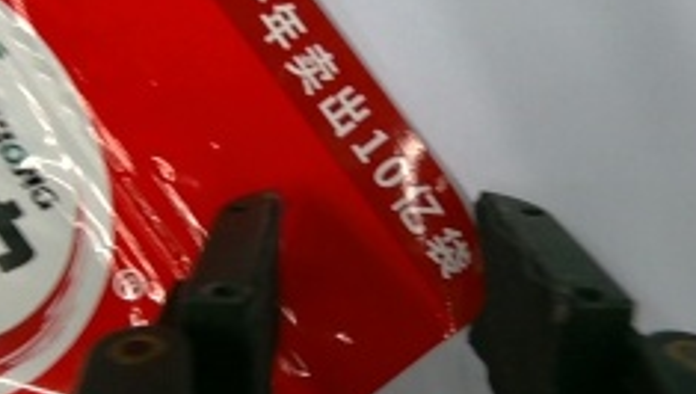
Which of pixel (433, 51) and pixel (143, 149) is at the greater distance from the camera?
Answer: pixel (433, 51)
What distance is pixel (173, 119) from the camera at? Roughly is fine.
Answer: 9 cm
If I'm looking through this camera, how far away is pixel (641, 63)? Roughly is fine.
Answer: 11 cm
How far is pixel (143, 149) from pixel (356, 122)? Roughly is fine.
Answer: 3 cm
